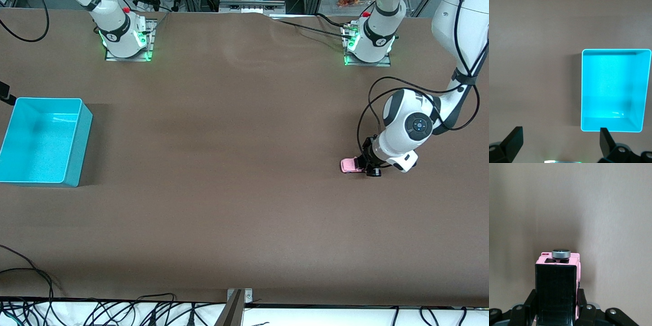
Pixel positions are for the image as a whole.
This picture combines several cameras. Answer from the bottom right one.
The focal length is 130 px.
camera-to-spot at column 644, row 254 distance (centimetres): 17
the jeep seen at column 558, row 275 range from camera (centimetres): 12
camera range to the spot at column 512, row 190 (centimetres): 17
